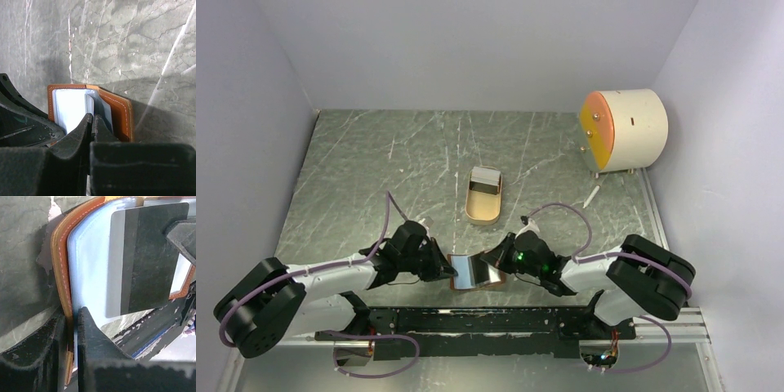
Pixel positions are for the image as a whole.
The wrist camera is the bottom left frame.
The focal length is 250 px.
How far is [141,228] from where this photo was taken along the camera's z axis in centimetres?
15.9

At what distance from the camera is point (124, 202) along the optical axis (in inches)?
5.79

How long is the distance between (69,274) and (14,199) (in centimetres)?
4.8

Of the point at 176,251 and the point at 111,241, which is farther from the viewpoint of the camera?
the point at 176,251

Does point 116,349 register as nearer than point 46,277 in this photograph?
Yes

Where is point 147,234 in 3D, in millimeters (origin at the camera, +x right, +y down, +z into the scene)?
(32, -39, 162)

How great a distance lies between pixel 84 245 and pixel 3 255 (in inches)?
1.75

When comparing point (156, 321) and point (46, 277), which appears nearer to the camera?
point (46, 277)

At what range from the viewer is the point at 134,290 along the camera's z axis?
186mm

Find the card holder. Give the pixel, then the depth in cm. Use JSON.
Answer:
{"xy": [57, 258], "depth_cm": 12.5}

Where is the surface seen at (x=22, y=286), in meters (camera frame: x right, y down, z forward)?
(-0.040, -0.004, 0.129)

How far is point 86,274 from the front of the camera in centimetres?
14.9

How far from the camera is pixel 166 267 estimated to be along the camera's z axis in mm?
184

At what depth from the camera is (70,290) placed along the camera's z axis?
0.14 metres

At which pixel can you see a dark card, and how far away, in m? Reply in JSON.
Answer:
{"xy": [151, 258], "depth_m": 0.175}

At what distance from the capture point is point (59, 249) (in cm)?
12.3

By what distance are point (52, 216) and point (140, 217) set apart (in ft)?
0.19

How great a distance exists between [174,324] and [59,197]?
1.094ft

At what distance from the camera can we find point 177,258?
0.603ft
